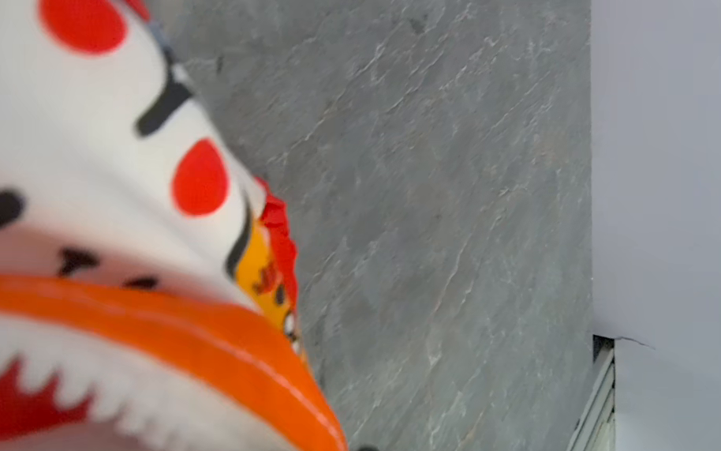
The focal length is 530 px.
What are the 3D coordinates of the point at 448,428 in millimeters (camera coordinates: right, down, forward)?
(45, 98, 290)

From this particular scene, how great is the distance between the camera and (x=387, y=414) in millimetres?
242

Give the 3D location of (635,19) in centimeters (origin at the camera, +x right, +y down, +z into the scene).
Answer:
(21.1, -15.0, 41.7)

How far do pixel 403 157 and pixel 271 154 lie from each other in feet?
0.253

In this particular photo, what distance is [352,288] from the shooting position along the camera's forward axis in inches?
8.27

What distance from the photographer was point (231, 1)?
0.485 ft

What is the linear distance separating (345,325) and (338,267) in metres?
0.023

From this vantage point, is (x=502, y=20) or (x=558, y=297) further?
(x=558, y=297)

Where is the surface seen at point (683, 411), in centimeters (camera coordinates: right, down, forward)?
(31.6, 16.9, 56.6)

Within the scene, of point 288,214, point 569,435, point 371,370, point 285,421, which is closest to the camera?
point 285,421

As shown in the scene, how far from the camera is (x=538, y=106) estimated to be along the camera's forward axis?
1.141 feet

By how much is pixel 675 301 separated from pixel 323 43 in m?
0.458

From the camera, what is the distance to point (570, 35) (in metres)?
0.383

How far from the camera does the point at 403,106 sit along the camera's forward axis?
225mm

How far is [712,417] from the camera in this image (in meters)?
0.553

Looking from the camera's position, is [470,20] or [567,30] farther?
[567,30]

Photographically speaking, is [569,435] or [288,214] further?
[569,435]

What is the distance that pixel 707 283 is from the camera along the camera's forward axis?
1.599ft

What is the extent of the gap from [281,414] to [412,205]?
0.167 meters

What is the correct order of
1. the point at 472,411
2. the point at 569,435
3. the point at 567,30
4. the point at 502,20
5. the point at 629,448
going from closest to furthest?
1. the point at 502,20
2. the point at 472,411
3. the point at 567,30
4. the point at 569,435
5. the point at 629,448

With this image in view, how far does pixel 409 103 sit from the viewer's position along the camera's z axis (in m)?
0.227

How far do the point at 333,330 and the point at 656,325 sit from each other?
0.438 meters

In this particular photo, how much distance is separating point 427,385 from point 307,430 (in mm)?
197
